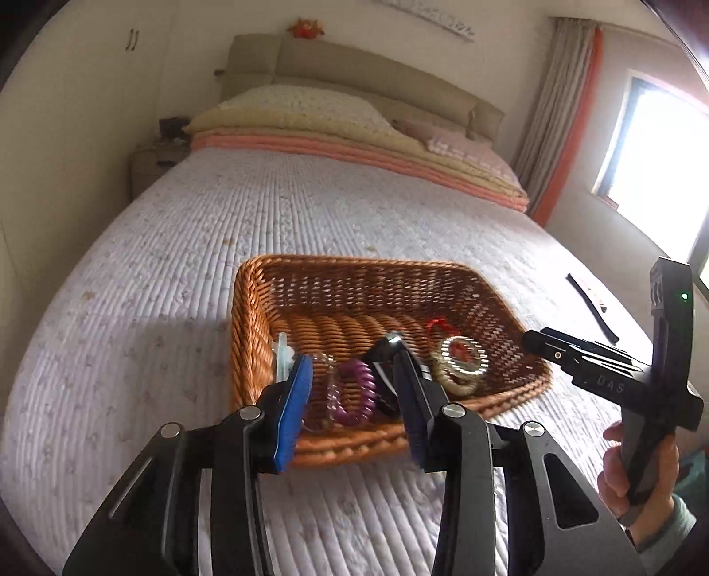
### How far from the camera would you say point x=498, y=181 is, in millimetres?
I'd estimate 1235 millimetres.

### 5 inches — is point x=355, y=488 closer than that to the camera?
no

